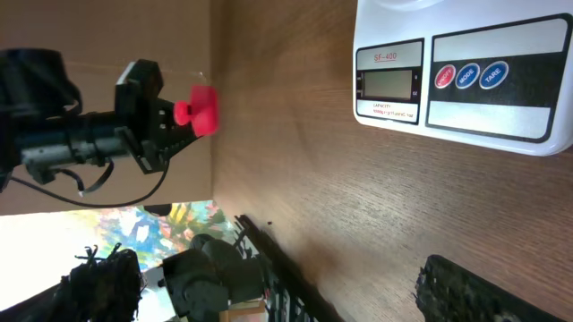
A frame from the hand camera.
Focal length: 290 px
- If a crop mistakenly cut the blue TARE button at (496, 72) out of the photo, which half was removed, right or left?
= right
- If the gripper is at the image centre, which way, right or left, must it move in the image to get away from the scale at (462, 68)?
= left
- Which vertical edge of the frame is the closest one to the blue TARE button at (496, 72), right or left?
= right
